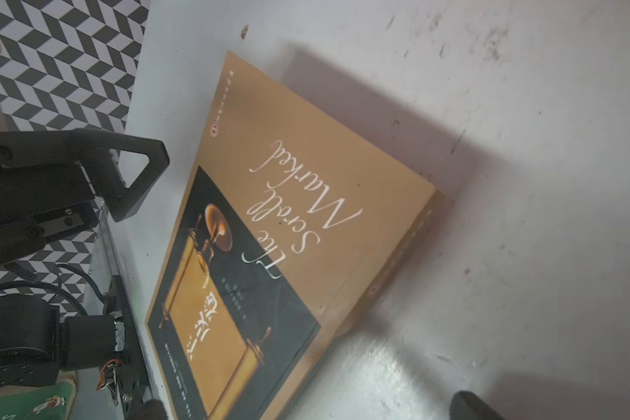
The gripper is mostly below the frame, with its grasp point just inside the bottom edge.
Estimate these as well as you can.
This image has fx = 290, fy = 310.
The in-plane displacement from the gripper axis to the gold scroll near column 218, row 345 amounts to 37 mm to the left and 31 mm down.
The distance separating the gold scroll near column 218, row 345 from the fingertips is 76 mm.
